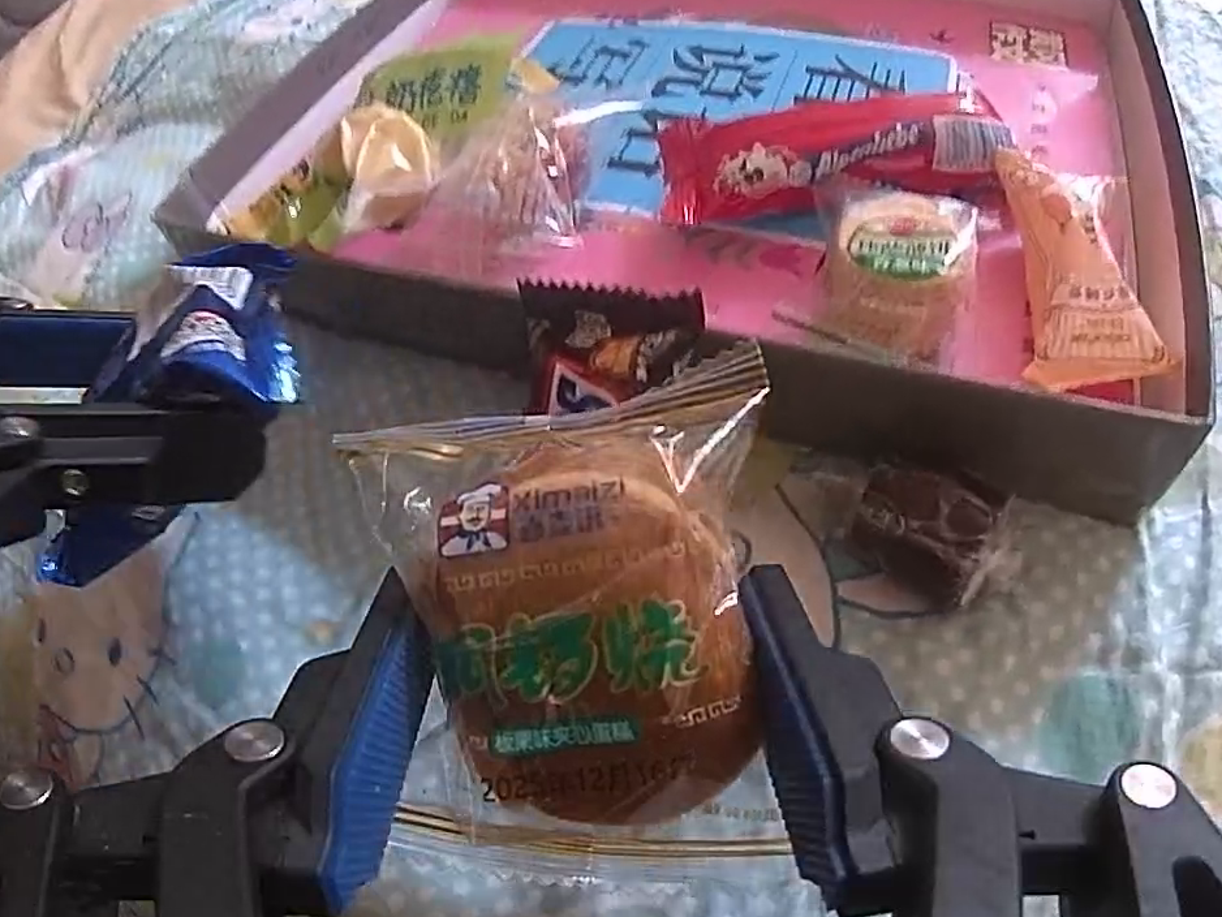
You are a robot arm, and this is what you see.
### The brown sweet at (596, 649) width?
Around 1.6 inches, I'd say.

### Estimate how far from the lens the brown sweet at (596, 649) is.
It's roughly 3.6 inches from the lens.

